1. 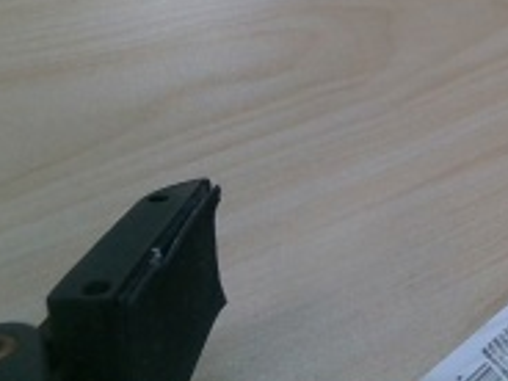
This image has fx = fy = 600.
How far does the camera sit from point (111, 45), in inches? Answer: 7.0
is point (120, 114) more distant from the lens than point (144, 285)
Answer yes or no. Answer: yes
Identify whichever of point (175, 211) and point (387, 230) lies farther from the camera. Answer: point (387, 230)
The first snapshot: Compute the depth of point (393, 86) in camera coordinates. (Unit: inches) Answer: 7.0
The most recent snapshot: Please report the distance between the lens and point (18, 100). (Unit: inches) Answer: 6.4
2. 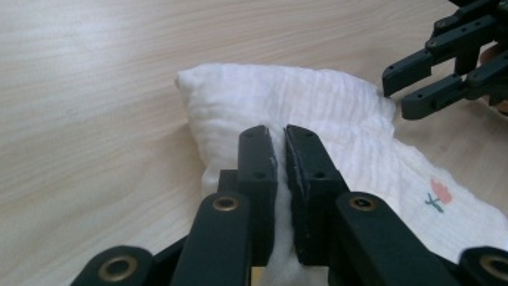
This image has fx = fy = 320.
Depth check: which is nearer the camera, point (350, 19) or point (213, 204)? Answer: point (213, 204)
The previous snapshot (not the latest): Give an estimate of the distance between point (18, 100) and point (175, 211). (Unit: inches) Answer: 3.5
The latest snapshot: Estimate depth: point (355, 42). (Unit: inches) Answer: 13.0
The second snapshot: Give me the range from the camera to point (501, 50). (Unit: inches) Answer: 9.4
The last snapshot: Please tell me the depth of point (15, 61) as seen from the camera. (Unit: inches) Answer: 7.1
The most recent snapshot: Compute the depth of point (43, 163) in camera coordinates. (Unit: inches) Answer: 5.8
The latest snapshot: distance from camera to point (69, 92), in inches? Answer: 7.0
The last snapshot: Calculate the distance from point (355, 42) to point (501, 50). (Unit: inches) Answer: 4.9
